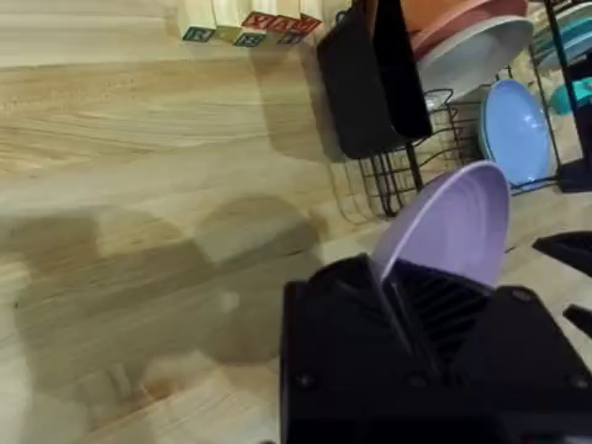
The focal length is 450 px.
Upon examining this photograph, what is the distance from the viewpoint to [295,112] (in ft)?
1.770

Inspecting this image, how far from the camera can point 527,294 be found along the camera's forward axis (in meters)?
0.167

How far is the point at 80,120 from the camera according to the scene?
0.402 m

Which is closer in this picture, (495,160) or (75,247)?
(75,247)

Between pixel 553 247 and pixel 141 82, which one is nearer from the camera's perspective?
pixel 553 247

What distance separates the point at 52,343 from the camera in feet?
1.195

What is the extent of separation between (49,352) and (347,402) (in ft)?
1.110

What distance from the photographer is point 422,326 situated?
15.2cm

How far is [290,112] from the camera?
53.6 cm

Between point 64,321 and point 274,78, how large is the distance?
0.345 meters

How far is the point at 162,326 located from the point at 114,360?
2.01 inches

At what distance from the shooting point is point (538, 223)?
79.5cm

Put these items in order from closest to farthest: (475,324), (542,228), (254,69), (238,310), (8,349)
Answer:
(475,324), (8,349), (238,310), (254,69), (542,228)

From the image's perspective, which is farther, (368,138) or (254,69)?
(254,69)

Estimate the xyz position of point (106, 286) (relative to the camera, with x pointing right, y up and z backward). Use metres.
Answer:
(-0.170, -0.058, -0.395)

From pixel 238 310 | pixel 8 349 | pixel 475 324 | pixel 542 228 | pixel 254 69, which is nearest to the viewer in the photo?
pixel 475 324

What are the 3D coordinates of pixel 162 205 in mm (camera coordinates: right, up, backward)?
(-131, 16, -433)

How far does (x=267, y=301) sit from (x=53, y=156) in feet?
0.825

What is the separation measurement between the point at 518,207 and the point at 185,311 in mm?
595

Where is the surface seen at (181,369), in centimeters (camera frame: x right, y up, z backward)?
(-10.9, -14.0, -42.1)

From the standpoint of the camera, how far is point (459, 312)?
0.513ft

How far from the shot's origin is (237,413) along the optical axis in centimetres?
44.6

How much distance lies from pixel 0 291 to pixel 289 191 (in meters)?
0.300
